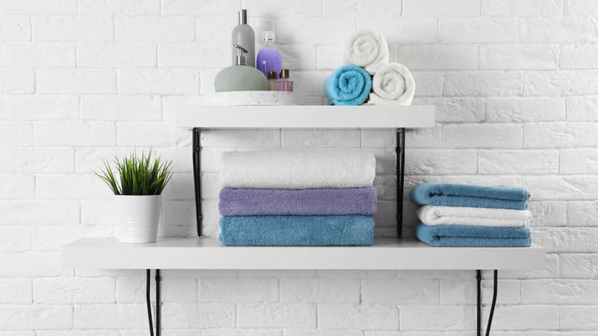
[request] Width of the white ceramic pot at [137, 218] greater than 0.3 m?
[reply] No.
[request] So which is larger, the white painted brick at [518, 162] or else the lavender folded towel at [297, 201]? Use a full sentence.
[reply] Looking at the white painted brick at [518, 162] and the lavender folded towel at [297, 201], the one that is larger in reality is the lavender folded towel.
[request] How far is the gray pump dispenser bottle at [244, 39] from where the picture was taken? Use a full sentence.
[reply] Measured from the camera, the gray pump dispenser bottle at [244, 39] is 2.11 m away.
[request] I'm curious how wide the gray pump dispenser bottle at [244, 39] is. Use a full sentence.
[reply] The true width of the gray pump dispenser bottle at [244, 39] is 0.06 m.
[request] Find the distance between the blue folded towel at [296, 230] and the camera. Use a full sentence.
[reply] Relative to the camera, the blue folded towel at [296, 230] sits at a depth of 2.00 m.
